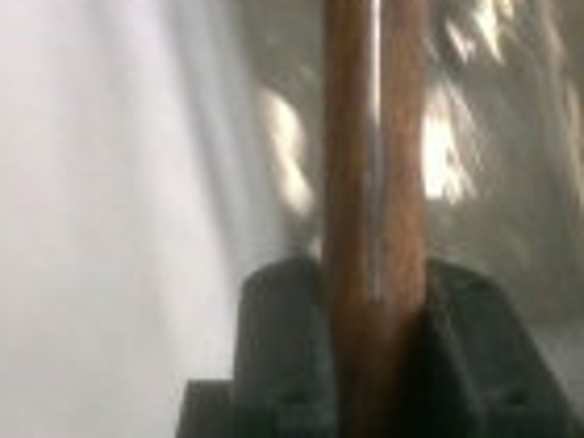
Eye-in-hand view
i need the depth for the surface at (456,398)
[cm] Number only.
8.1
Range to the surface at (22,173)? [cm] Number only.
17.3
Between the surface at (581,131) and the surface at (68,168), which is at greater depth?
surface at (581,131)
how far is the surface at (581,131) from the surface at (385,18) in real life
[cm] Number only.
36.8
